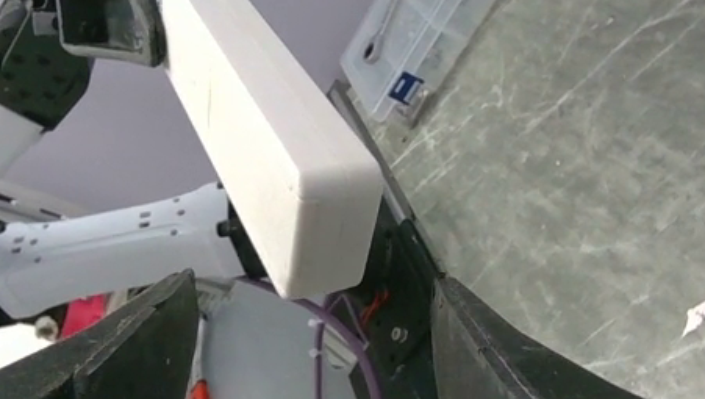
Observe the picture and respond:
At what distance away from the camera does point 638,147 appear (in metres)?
0.40

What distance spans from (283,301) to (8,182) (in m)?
0.36

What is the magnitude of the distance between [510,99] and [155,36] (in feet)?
1.15

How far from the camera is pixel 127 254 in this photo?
51.0cm

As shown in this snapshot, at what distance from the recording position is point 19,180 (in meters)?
0.78

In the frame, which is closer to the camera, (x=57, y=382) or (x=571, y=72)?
(x=57, y=382)

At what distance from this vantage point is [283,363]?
698mm

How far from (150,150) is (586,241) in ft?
1.79

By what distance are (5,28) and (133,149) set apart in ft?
1.43

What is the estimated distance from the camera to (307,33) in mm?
765

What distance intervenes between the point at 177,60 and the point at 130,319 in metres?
0.12

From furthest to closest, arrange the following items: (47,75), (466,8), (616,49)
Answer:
(466,8)
(616,49)
(47,75)

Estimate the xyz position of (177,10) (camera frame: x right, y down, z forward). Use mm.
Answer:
(-53, -57, 203)

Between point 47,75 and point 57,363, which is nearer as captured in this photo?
point 57,363

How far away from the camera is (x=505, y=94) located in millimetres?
530

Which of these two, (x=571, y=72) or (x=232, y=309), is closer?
(x=571, y=72)

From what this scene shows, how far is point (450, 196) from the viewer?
0.55 metres

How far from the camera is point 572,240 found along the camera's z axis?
0.43m

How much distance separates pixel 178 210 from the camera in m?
0.52

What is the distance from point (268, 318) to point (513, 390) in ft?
2.29

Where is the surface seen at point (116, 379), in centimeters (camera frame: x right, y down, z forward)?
(-3.3, 2.5, 9.4)

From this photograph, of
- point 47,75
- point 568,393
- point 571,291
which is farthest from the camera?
point 571,291

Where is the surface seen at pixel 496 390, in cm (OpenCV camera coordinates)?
(1.8, 2.4, 8.7)
